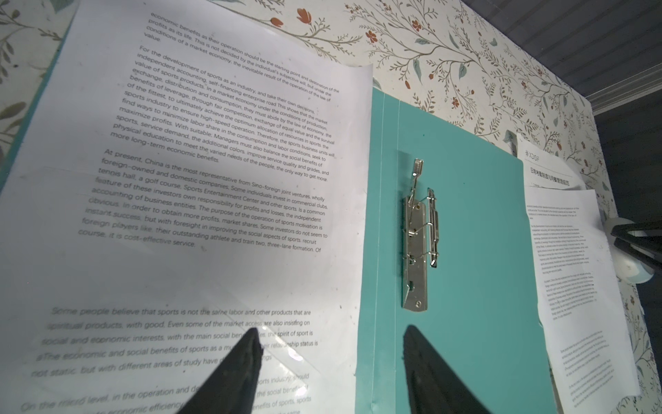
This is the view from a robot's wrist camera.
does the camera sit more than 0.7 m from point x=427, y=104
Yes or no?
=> No.
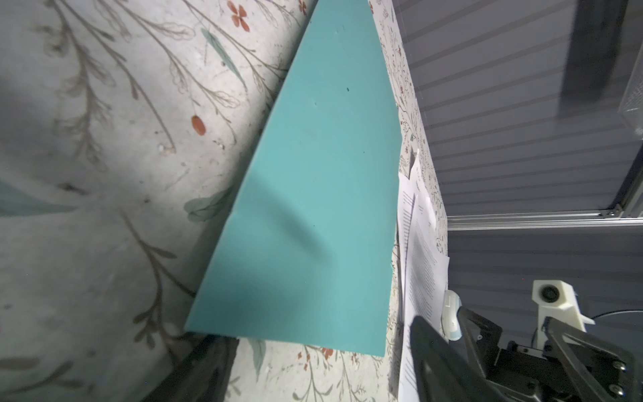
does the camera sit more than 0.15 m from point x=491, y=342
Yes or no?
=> Yes.
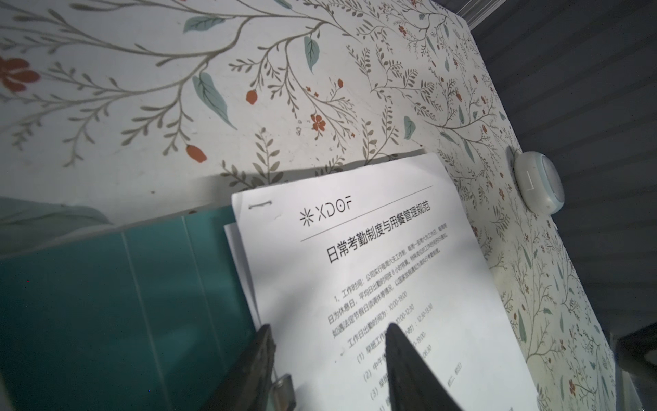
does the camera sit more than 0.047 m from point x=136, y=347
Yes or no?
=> Yes.
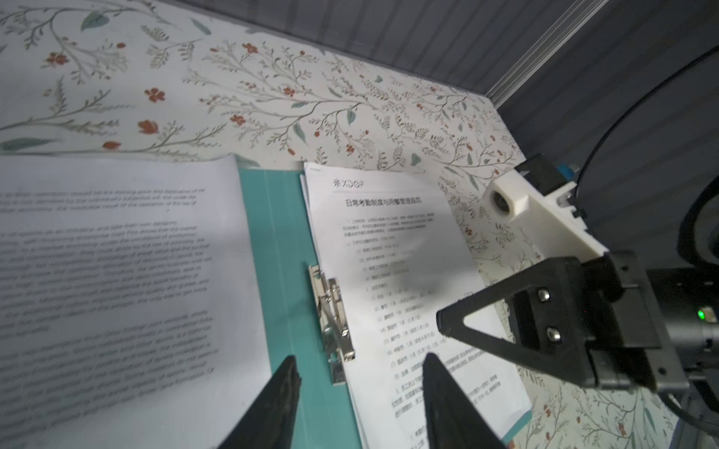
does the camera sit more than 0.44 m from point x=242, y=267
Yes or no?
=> No.
